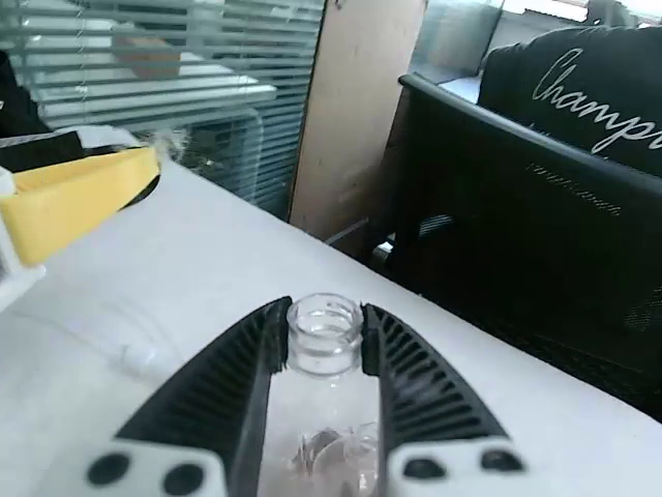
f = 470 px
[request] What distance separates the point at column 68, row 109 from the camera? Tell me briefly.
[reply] That's 71.3 cm.
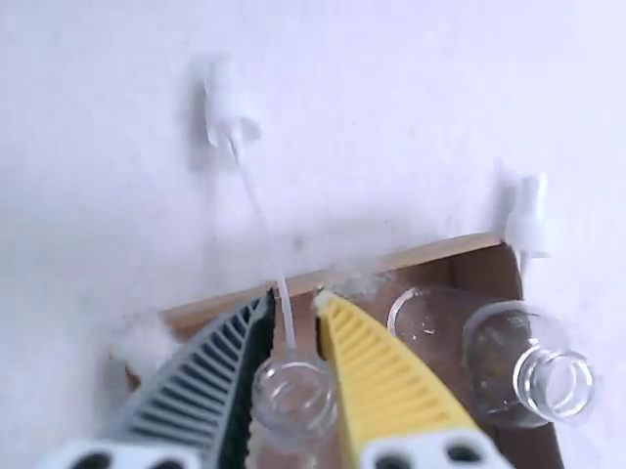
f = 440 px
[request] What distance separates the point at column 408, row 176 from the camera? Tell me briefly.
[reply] That's 22.2 cm.
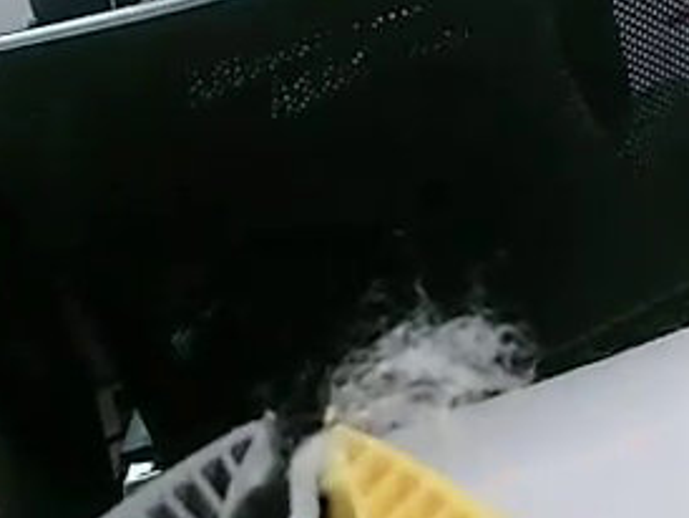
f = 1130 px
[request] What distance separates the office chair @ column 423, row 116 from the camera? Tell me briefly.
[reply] That's 54.0 cm.
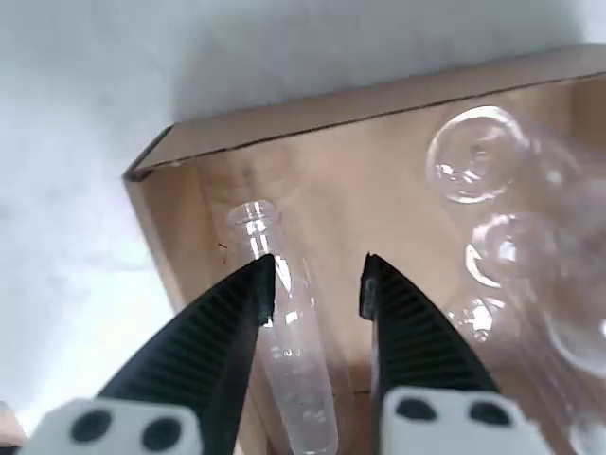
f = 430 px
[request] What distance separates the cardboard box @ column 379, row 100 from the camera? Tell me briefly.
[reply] That's 15.4 cm.
